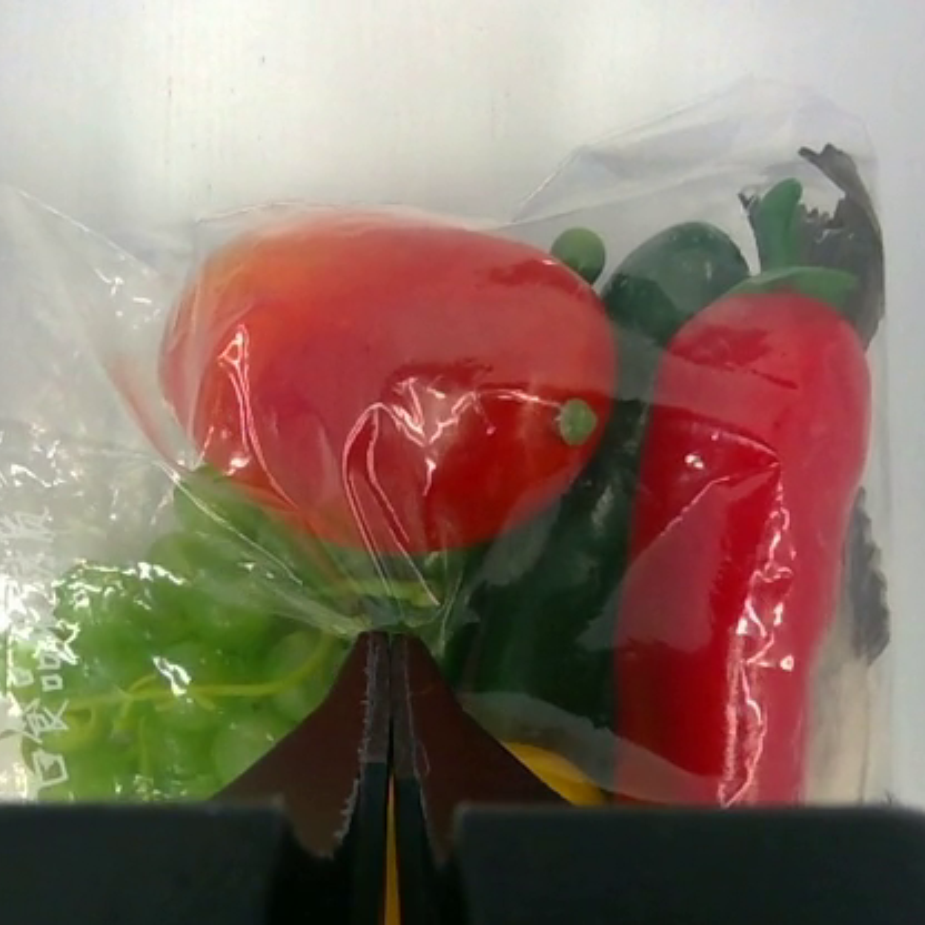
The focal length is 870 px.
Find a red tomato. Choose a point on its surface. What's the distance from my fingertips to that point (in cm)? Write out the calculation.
Where the fingertips would meet: pixel (389, 656), depth: about 14.9 cm
Red tomato: pixel (399, 376), depth: about 13.9 cm
Ahead = object depth - fingertip depth = 13.9 - 14.9 = -1.0 cm
Right of the fingertips: about 0.2 cm
Down from the fingertips: about -4.6 cm
Straight-line distance = sqrt(ahead^2 + right^2 + down^2) = sqrt((-1.0)^2 + 0.2^2 + (-4.6)^2) = 4.7 cm
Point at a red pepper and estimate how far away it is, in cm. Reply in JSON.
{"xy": [759, 416], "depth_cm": 13.5}
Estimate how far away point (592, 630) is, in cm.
14.5
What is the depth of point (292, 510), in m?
0.154
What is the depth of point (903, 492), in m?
0.208
